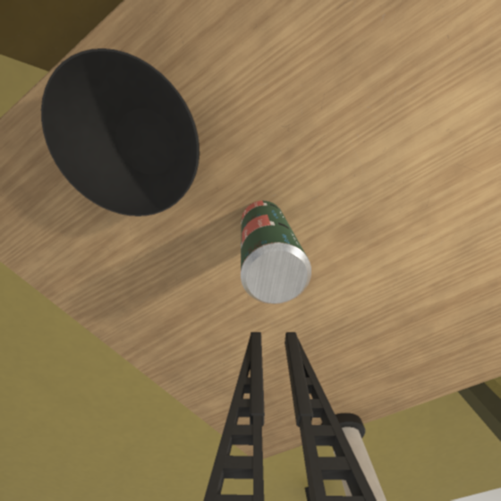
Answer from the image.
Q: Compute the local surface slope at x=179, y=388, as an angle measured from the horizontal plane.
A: 0°
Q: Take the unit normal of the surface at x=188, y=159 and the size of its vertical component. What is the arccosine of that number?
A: 52°
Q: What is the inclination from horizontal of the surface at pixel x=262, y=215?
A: 90°
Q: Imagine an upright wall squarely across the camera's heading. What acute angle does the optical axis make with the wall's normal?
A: 64°
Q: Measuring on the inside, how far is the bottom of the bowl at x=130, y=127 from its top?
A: 55 millimeters
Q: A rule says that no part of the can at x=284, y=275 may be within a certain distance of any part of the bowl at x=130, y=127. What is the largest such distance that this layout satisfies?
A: 63 millimeters
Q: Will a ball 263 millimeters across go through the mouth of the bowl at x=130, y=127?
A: no
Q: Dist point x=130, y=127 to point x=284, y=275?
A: 219 millimeters
